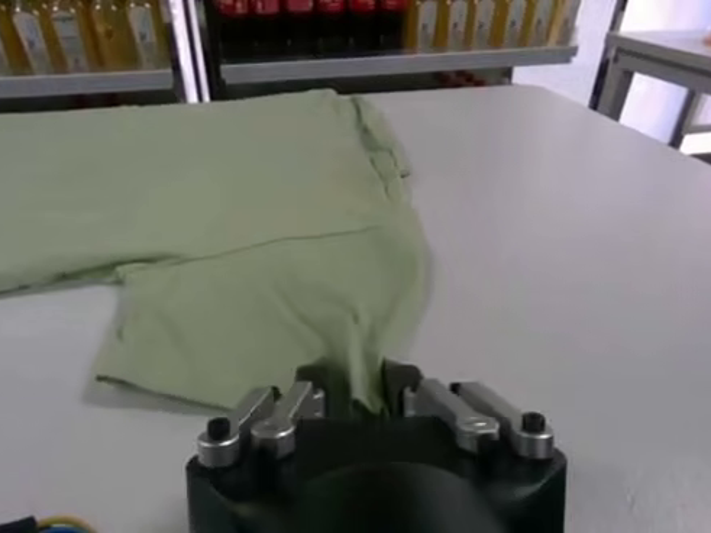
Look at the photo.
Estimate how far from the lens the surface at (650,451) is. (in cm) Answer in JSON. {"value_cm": 20.1}
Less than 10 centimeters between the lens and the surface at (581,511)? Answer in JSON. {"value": false}
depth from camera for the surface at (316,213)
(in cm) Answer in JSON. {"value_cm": 36.2}
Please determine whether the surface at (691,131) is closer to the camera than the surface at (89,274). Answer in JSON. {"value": false}
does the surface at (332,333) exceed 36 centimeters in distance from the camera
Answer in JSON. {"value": false}
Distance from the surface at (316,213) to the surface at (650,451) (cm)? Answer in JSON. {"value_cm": 25.1}
